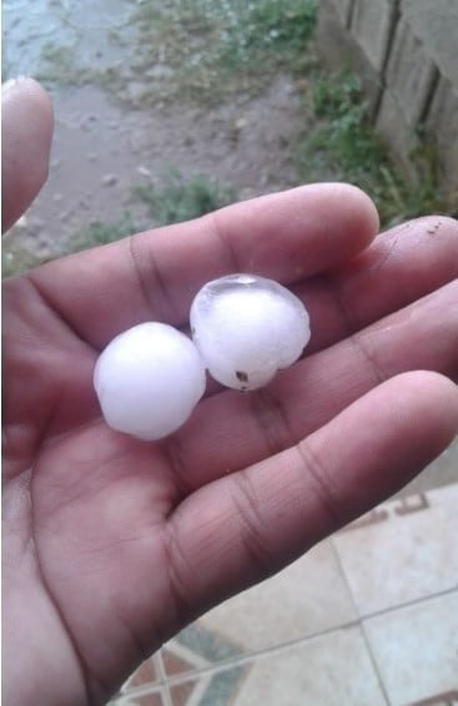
What distance separates the spot at pixel 95,287 from the camera (centimetres)?

Depth: 28.7 centimeters.

For this image, determine the depth of the ice ball @ 247,329. Measure in centimetres.

That's 26.9 centimeters.

How far away does the spot at pixel 87,232 sit from the point where this was shot (centimetres)?

39.9 centimeters.

